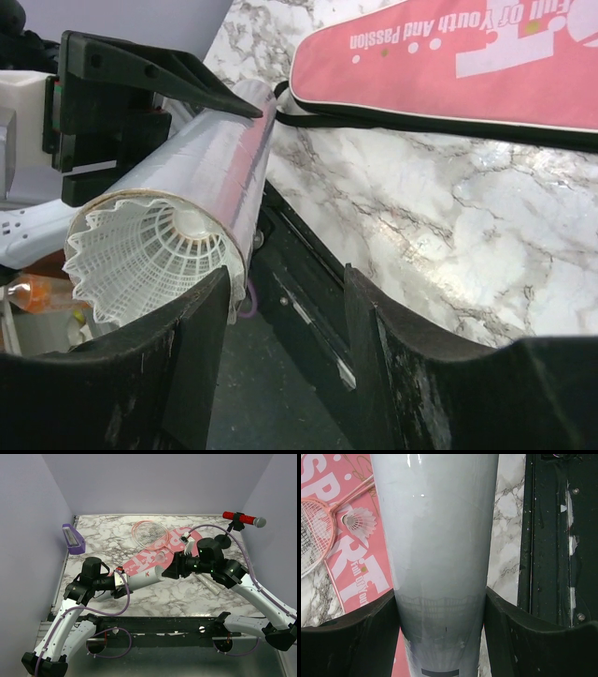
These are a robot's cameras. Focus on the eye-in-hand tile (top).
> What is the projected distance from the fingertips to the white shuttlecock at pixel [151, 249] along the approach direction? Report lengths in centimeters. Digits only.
1.7
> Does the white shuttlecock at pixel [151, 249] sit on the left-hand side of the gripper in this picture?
Yes.
